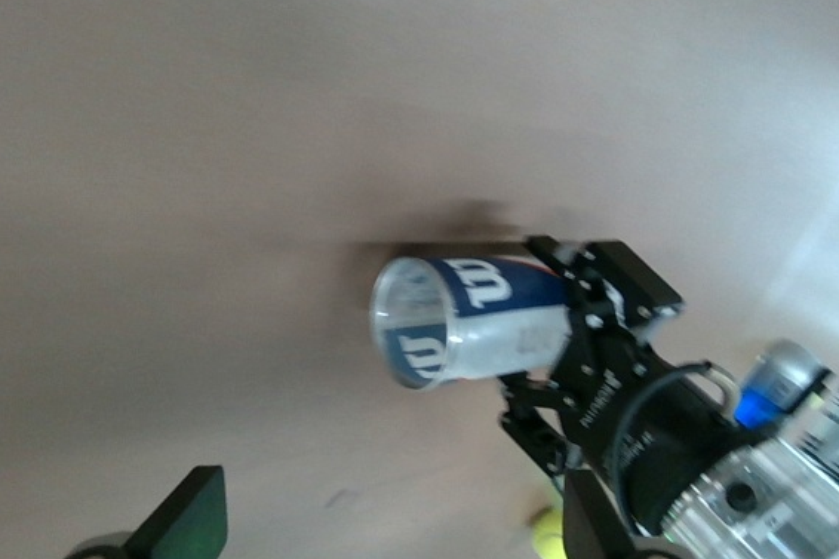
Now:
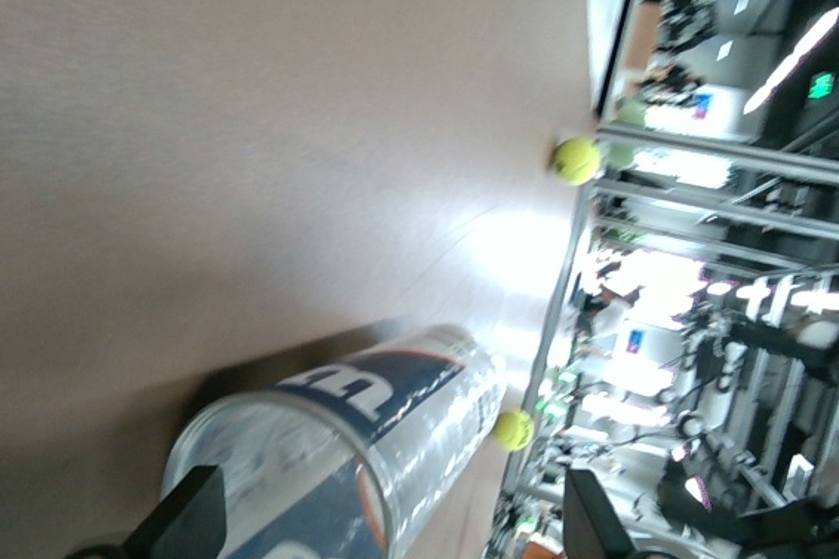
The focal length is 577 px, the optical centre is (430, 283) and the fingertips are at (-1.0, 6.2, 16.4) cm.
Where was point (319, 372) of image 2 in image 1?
[472, 264]
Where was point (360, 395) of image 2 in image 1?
[480, 290]
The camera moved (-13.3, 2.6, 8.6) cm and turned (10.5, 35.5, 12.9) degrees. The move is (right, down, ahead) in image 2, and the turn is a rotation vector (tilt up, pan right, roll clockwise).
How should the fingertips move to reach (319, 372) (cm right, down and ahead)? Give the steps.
Match in image 1: (472, 264)
Lens distortion: small
Without the rotation = (472, 264) rotated by (-10.5, -35.5, -12.9) degrees = (86, 415)
Shift in x = 86 − 319 = -233 px
Pixels from centre = 86 − 430 = -344 px
Depth = (focal length × move right − pixels from centre × move ahead) / shift = (577 × (-13.3) − (-344) × 8.6) / (-233) = (-7674.1 − (-2958.4)) / (-233) = -4715.7 / (-233) = 20.2 cm
Right of the camera = (x − centre x) × depth / focal length = (319 − 430) × 20.2 / 577 = -3.9 cm
Down from the camera = (y − centre y) × depth / focal length = (372 − 283) × 20.2 / 577 = 3.1 cm
Offset = (right, down, depth) − fingertips = (-3.9, 3.1, 20.2) − (-1.0, 6.2, 16.4) = (-2.9, -3.1, 3.8) cm
Is that point where the fingertips would close? no
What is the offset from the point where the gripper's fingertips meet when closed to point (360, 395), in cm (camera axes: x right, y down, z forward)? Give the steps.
Match in image 1: (480, 290)
Lens distortion: small
Without the rotation = (480, 290) rotated by (-10.5, -35.5, -12.9) degrees = (103, 442)
Shift in x = 103 − 360 = -257 px
Pixels from centre = 103 − 430 = -327 px
Depth = (focal length × move right − pixels from centre × move ahead) / shift = (577 × (-13.3) − (-327) × 8.6) / (-257) = (-7674.1 − (-2812.2)) / (-257) = -4861.9 / (-257) = 18.9 cm
Right of the camera = (x − centre x) × depth / focal length = (360 − 430) × 18.9 / 577 = -2.3 cm
Down from the camera = (y − centre y) × depth / focal length = (395 − 283) × 18.9 / 577 = 3.7 cm
Offset = (right, down, depth) − fingertips = (-2.3, 3.7, 18.9) − (-1.0, 6.2, 16.4) = (-1.3, -2.5, 2.5) cm
Is that point where the fingertips would close? no
